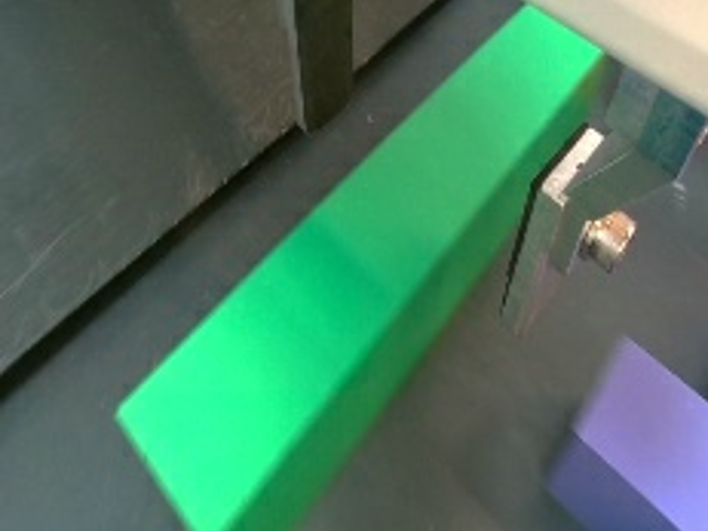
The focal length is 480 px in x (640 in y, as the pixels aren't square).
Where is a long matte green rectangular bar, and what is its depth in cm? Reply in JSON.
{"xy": [249, 422], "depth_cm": 11.6}
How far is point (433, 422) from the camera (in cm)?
15.6
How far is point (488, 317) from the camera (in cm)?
17.6
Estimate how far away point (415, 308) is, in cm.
14.3
